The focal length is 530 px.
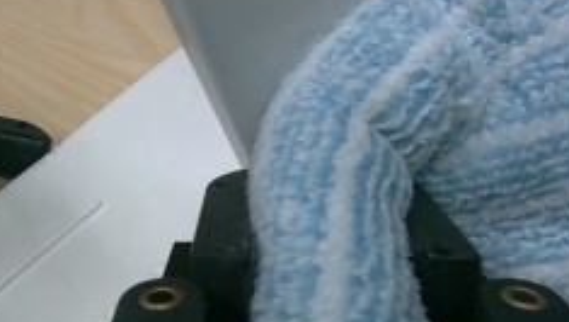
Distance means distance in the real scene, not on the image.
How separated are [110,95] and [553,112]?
181mm

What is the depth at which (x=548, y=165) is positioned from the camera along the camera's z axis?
0.308ft

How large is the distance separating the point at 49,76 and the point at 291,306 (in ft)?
0.70

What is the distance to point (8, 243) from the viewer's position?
174mm

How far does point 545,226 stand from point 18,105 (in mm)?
219

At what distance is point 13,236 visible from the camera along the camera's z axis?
176 mm

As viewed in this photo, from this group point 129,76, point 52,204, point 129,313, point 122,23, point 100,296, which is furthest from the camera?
point 122,23

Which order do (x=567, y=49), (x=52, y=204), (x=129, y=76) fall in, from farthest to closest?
(x=129, y=76) → (x=52, y=204) → (x=567, y=49)

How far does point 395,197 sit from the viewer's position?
0.278ft

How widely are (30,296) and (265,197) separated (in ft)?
0.38

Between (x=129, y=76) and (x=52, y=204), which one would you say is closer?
(x=52, y=204)

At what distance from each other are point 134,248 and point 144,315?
102 mm

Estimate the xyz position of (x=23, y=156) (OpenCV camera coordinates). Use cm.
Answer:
(-9.9, -0.2, 19.5)

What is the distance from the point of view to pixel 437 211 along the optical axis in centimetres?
8.7

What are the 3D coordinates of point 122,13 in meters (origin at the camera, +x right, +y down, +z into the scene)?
(-0.079, -0.072, 0.256)

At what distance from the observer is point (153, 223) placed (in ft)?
0.55

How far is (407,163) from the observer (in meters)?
0.09

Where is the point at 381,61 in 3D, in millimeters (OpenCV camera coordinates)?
(16, -17, 90)

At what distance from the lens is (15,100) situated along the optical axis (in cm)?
23.5

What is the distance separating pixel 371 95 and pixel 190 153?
10.3 cm

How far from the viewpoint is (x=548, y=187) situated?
9.6 centimetres

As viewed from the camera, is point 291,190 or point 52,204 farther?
point 52,204

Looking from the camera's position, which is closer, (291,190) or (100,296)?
(291,190)
